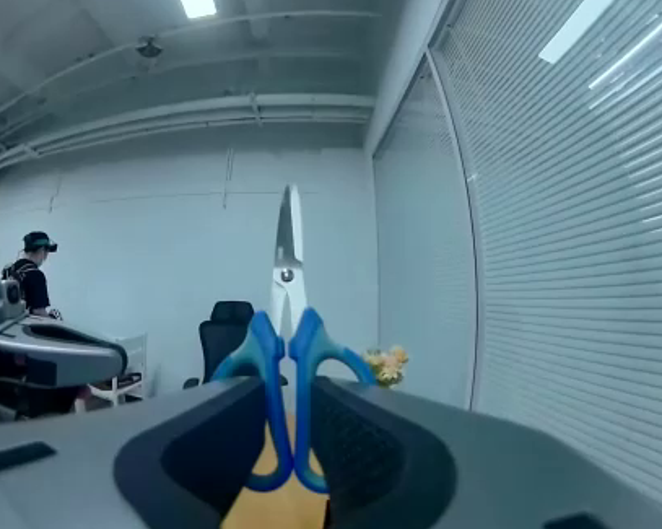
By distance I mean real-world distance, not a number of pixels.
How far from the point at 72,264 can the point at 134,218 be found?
0.994 m

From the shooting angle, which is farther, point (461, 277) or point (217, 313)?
point (217, 313)

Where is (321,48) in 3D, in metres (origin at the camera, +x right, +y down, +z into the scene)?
(-0.007, -1.993, 1.825)

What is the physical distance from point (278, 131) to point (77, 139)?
223.8 cm

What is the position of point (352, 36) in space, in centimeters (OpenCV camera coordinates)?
(30.1, -218.1, 187.0)

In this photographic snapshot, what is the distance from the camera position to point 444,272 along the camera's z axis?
1.070m

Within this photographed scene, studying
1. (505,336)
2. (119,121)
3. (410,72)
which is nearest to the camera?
(505,336)

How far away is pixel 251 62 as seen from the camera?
6.604 feet

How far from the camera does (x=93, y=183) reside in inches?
77.54

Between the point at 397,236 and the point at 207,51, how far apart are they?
2.434 meters

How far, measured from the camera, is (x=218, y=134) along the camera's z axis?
2232 millimetres

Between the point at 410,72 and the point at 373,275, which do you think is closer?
the point at 410,72

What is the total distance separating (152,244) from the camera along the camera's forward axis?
2001 mm

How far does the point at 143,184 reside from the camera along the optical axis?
2.058 metres

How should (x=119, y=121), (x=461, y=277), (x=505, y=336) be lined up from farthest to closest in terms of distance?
(x=119, y=121), (x=461, y=277), (x=505, y=336)

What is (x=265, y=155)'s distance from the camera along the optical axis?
7.411 feet

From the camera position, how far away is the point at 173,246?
203.0 centimetres

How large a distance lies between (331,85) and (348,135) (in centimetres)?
58.5

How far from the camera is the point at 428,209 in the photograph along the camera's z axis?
1205 mm

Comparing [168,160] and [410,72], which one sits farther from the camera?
[168,160]

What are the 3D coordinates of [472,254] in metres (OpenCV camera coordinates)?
(0.513, -0.032, 0.856)

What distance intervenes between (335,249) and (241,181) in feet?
3.707

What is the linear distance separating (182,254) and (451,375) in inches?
88.42
